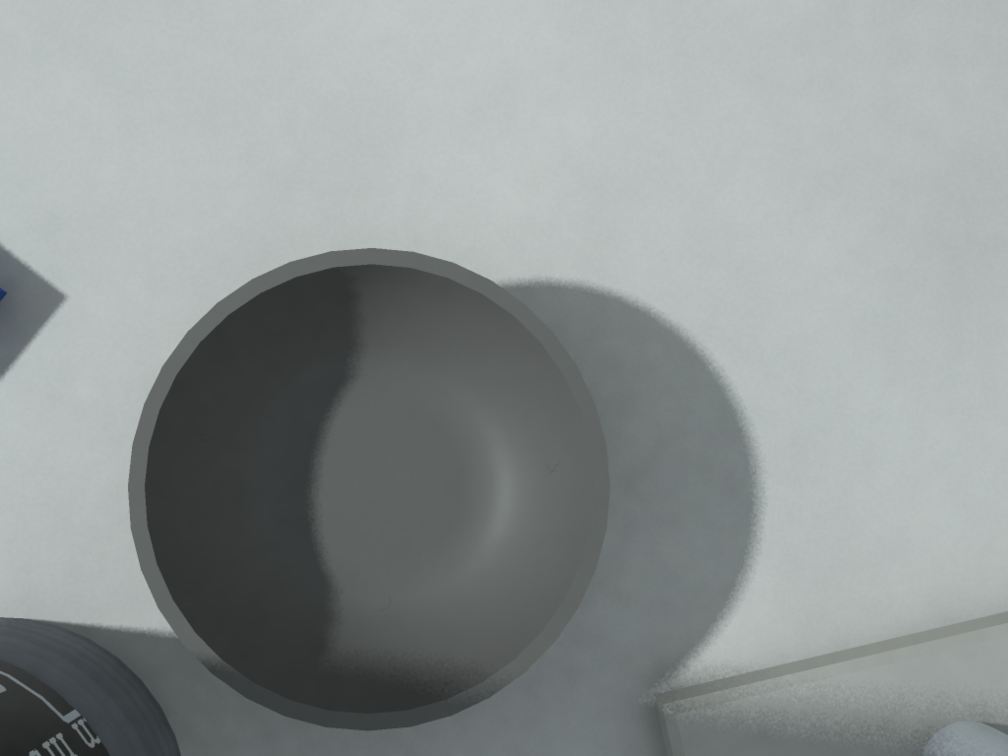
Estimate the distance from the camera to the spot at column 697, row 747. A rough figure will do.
approximately 10 inches
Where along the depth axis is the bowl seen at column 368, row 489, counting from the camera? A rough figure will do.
approximately 10 inches
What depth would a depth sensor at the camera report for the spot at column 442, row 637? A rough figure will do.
approximately 10 inches
